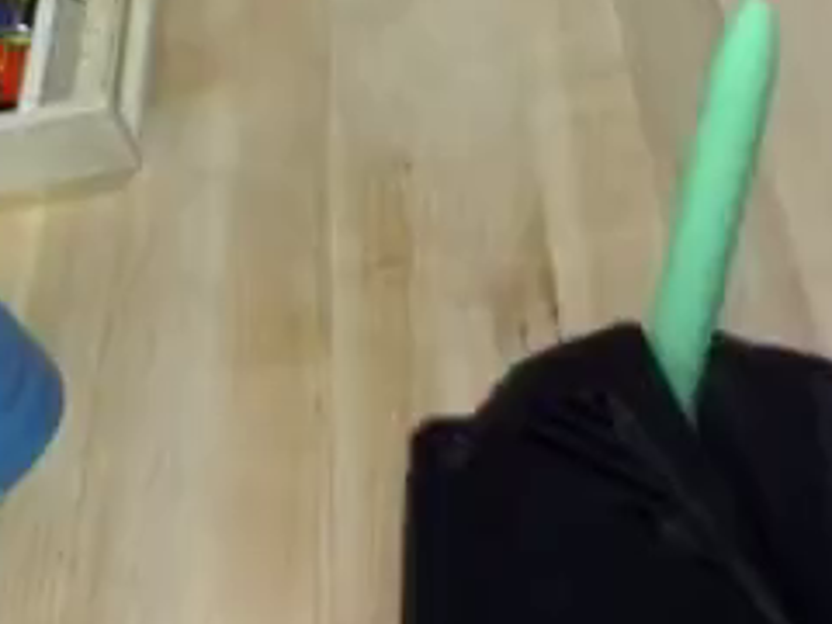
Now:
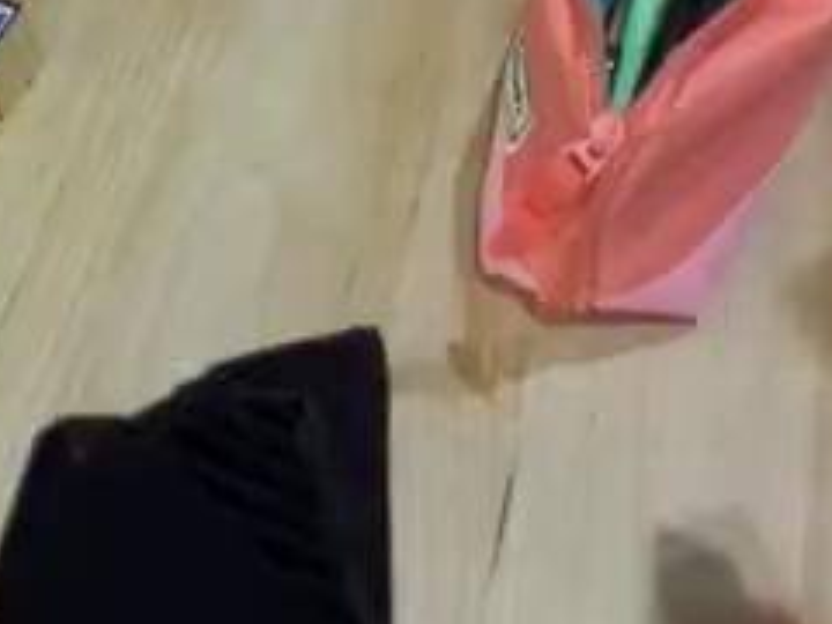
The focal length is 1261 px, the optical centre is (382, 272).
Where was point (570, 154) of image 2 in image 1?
out of view
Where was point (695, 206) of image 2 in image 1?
out of view
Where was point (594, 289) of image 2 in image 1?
out of view
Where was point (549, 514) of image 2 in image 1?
out of view
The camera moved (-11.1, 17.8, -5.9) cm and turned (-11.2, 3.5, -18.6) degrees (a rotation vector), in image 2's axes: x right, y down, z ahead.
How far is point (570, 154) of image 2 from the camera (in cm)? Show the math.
In image 1: out of view, so can't triangulate
Depth by eye ≈ 35.0 cm
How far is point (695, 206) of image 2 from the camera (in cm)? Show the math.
In image 1: out of view, so can't triangulate
Depth by eye ≈ 38.1 cm
